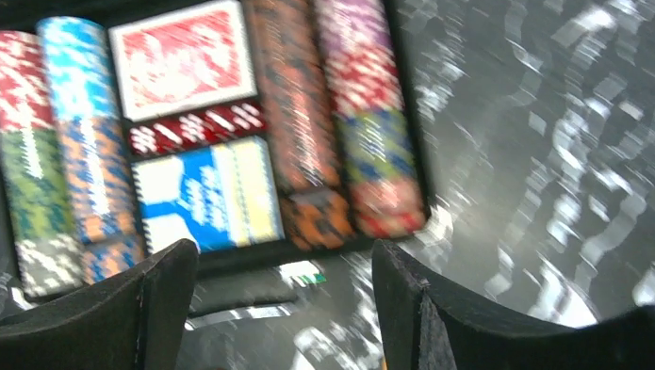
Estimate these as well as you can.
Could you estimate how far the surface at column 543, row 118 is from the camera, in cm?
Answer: Approx. 28.5 cm.
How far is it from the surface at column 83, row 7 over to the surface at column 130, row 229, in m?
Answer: Approx. 0.151 m.
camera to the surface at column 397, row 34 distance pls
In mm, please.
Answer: Approx. 257 mm.
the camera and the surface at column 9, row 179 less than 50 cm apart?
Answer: Yes.
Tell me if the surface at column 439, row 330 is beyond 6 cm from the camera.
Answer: Yes.
